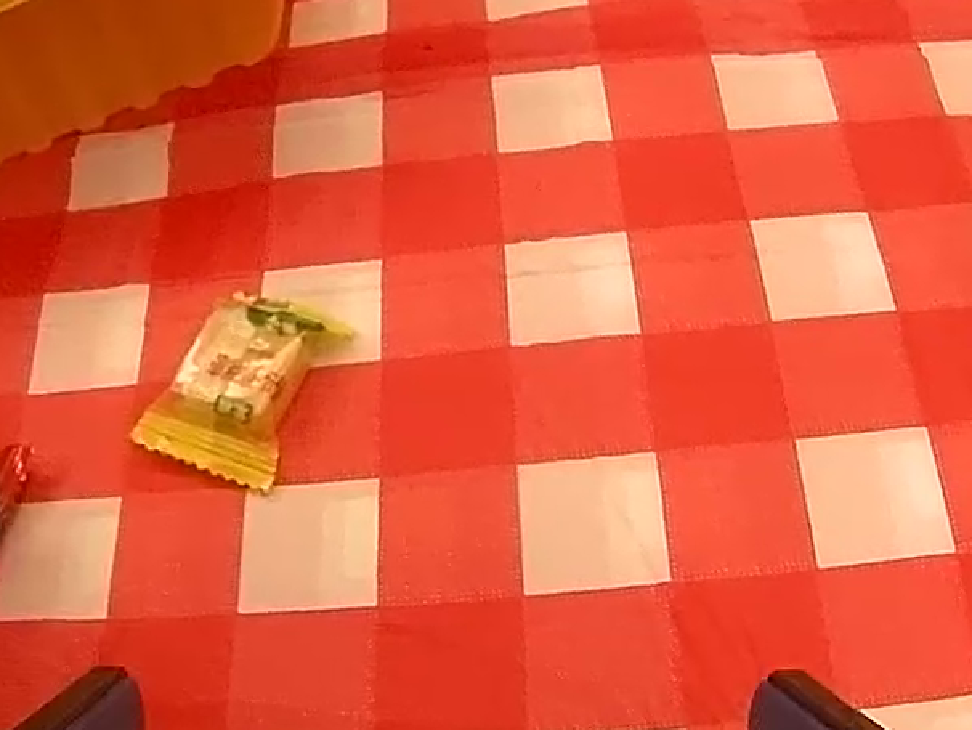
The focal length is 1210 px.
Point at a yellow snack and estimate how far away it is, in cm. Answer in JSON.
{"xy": [238, 381], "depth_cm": 24.6}
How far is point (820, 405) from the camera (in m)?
0.234
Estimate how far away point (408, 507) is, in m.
0.237
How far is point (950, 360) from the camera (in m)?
0.235
